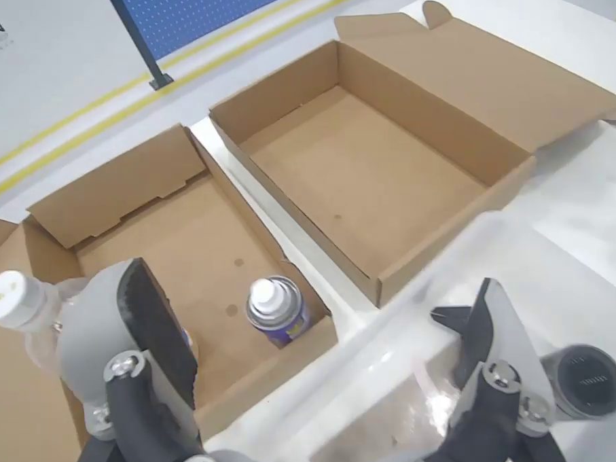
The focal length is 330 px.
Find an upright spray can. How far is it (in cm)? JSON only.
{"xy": [276, 307], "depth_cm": 22.9}
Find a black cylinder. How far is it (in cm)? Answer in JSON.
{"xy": [583, 377], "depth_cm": 21.5}
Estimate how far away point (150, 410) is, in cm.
7.7
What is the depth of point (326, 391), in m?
0.297
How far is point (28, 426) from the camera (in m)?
0.258
